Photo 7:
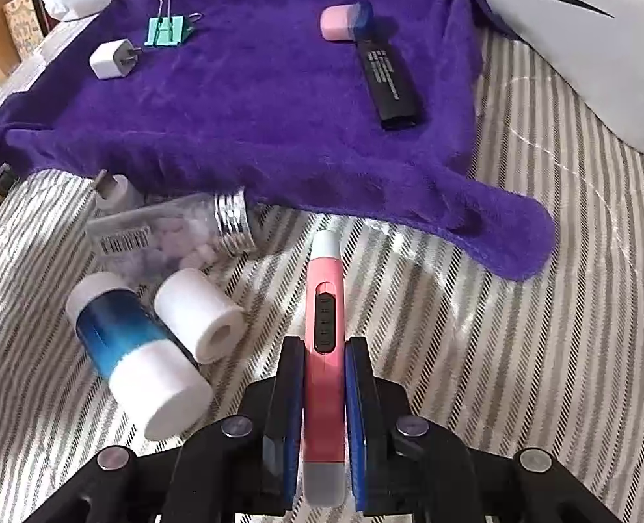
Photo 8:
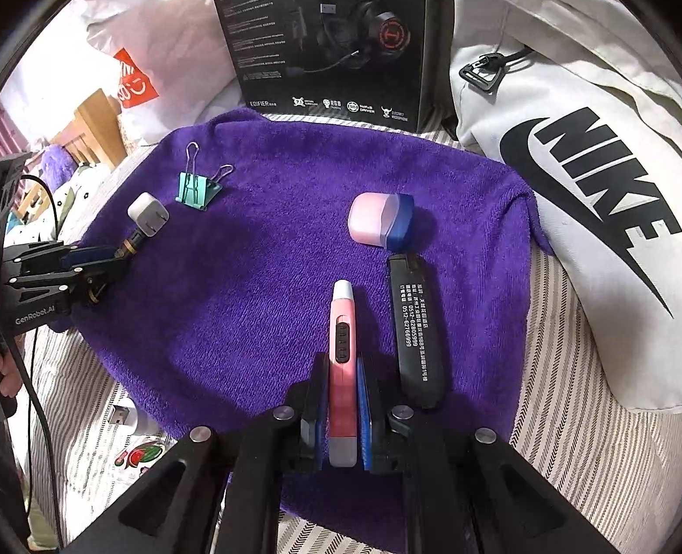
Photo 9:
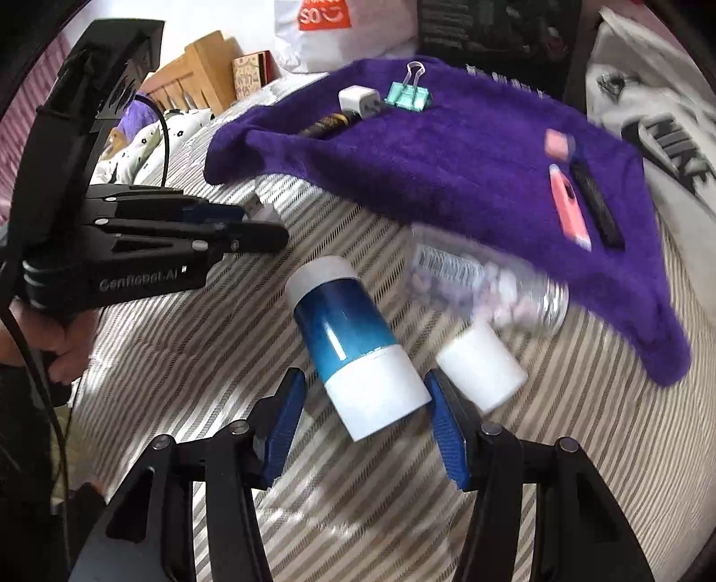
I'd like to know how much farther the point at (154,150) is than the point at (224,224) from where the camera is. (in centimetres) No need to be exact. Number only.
61
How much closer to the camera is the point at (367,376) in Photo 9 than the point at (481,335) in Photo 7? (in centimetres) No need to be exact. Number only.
6
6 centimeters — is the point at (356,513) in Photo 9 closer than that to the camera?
No.
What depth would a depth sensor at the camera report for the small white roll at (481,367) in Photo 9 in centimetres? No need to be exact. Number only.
10
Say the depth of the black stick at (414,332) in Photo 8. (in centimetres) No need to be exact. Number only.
12
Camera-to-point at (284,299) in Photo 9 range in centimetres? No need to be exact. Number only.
15
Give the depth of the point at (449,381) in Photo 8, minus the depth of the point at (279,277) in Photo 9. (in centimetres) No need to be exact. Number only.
-5
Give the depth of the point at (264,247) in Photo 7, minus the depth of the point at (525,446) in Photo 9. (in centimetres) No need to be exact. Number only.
12
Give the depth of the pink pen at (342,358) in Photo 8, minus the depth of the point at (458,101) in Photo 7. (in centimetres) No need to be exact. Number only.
-6
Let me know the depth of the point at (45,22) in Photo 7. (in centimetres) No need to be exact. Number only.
57
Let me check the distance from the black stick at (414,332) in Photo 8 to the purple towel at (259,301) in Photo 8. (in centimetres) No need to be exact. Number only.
9
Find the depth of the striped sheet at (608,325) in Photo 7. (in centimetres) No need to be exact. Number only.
15
